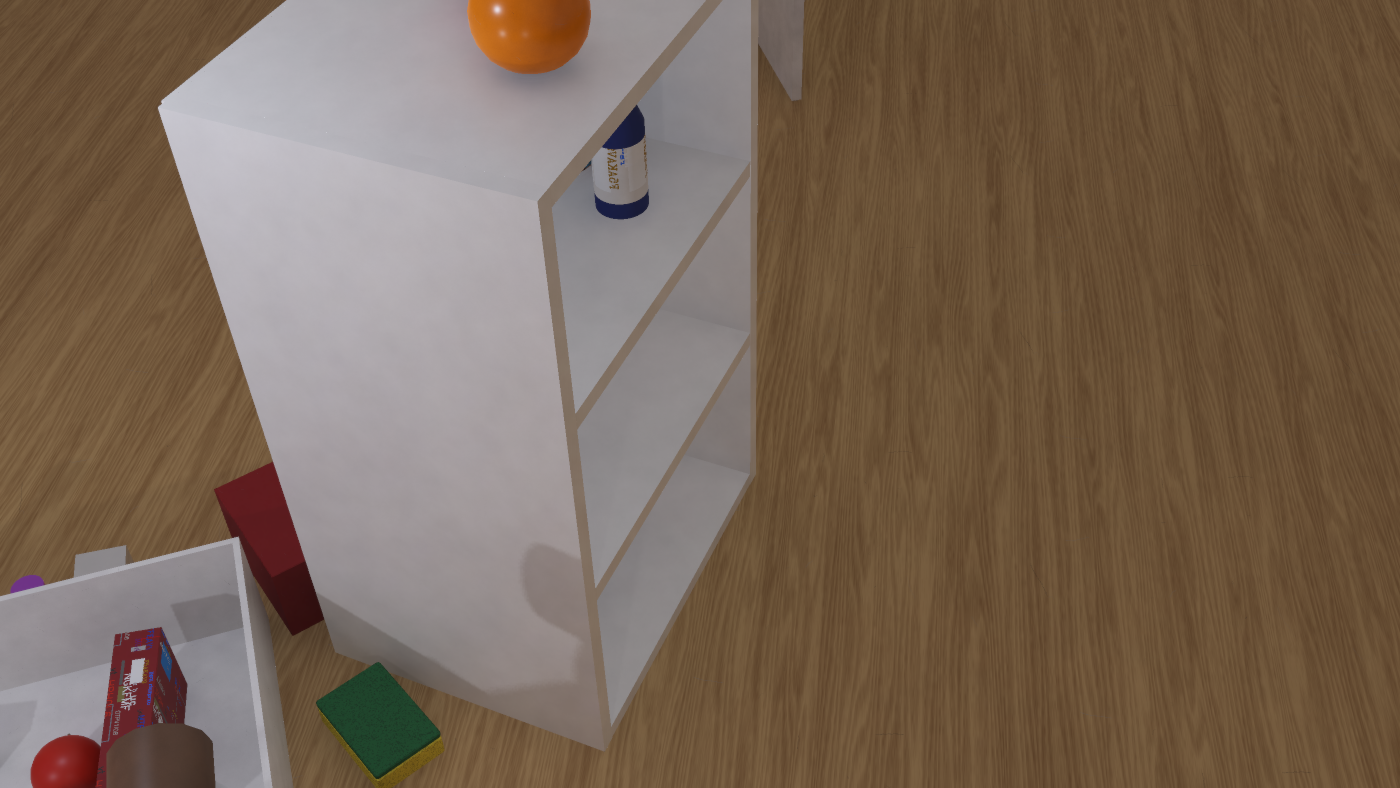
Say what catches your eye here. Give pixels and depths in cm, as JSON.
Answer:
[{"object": "bottle", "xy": [622, 170], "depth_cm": 115.4}]

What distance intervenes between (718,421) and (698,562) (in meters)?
0.15

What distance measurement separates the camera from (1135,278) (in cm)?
174.8

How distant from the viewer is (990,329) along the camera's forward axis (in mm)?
1688

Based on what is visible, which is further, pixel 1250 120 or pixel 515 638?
pixel 1250 120

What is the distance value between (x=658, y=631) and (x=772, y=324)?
1.534 ft

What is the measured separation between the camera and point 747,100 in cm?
120.1

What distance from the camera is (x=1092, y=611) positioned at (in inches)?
54.87

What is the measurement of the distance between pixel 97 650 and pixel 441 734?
33.7 centimetres

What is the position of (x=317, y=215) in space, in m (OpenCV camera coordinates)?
(-0.254, -0.118, 0.971)

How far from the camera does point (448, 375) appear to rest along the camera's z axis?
3.371 ft

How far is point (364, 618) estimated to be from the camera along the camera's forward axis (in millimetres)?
1312

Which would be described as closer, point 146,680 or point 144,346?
point 146,680

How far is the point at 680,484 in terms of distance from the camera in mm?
1503

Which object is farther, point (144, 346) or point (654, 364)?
point (144, 346)

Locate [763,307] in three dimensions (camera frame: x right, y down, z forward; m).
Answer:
(0.075, -0.102, 1.725)

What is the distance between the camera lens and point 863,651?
136.6cm

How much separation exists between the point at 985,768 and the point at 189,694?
0.72 meters
